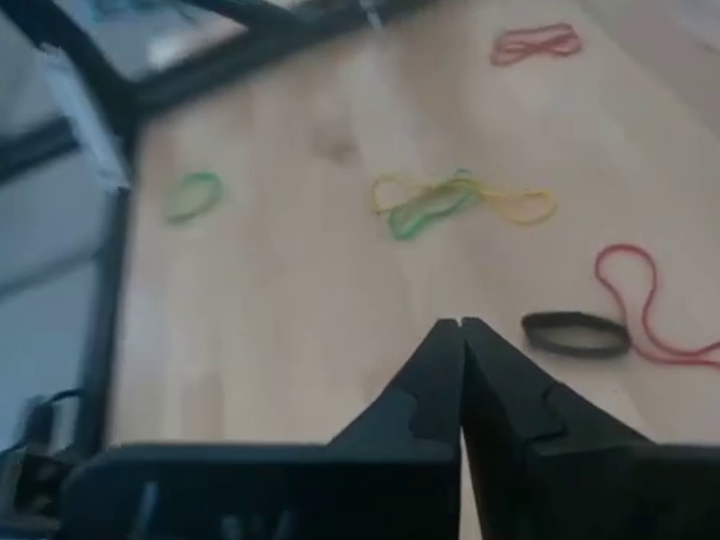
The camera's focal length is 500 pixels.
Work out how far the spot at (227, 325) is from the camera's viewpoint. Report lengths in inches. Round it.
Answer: Roughly 15 inches
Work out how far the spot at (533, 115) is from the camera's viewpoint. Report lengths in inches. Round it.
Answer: Roughly 16 inches
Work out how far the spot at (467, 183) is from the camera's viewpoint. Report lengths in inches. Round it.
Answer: Roughly 15 inches
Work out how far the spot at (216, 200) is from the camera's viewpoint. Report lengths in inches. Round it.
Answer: Roughly 19 inches
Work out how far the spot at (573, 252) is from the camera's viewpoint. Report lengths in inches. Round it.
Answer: Roughly 12 inches
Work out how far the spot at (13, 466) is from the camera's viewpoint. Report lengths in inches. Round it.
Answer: Roughly 12 inches
